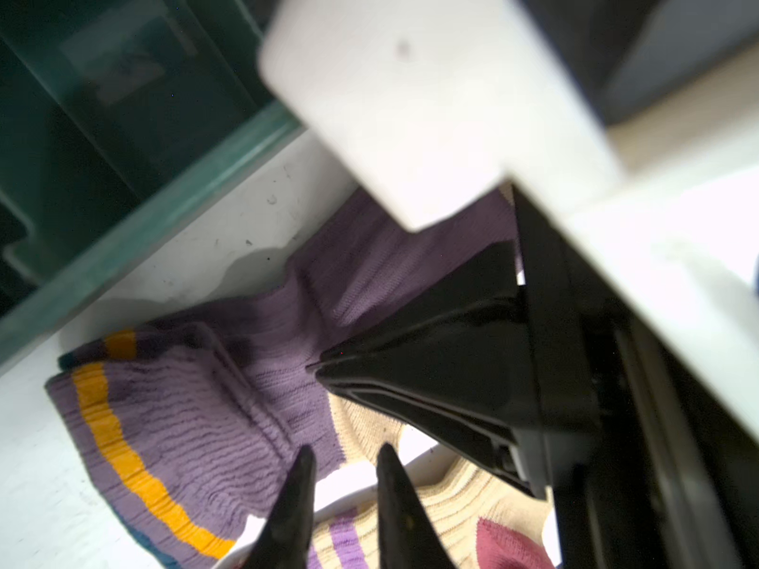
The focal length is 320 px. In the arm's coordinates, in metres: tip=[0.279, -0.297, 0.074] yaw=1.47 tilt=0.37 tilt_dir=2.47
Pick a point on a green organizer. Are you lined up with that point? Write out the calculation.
Green organizer: pixel (82, 119)
Where the gripper would land: (314, 374)
Error right in the picture ≈ -0.085 m
Error up in the picture ≈ 0.102 m
Picture right, in the arm's axes = (cos(yaw), sin(yaw)) = (cos(1.47), sin(1.47)) = (0.101, 0.995)
Picture up, in the arm's axes = (-sin(yaw), cos(yaw)) = (-0.995, 0.101)
Move = error right × picture right + error up × picture up = -0.085 × (0.101, 0.995) + 0.102 × (-0.995, 0.101) = (-0.110, -0.074) m
Goal = tip + move = (0.279, -0.297) + (-0.110, -0.074) = (0.169, -0.371) m
Length of the move = √((-0.110)² + (-0.074)²) = 0.133 m
Lined up (within 0.02 m)? 0.133 ≥ 0.02, so no
